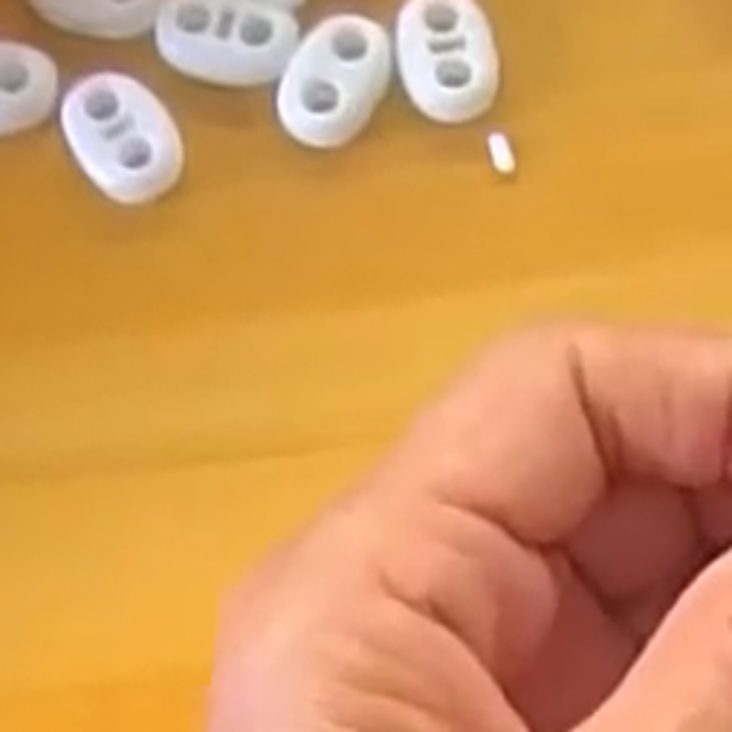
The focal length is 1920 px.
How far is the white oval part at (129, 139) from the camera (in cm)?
29.7
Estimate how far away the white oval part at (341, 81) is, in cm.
30.0
